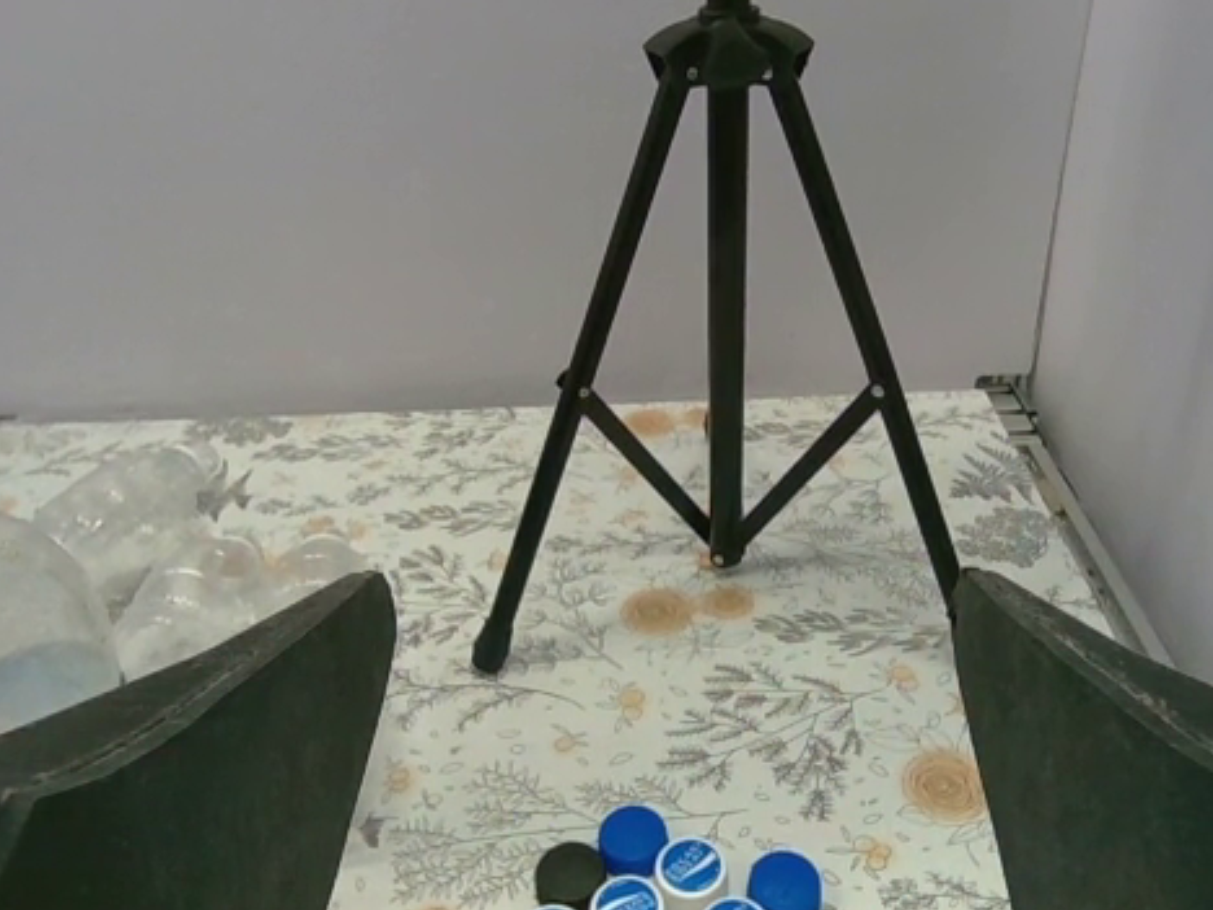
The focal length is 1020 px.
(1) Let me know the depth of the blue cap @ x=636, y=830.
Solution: Maybe 43.2 centimetres.
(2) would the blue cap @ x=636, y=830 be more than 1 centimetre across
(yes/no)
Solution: yes
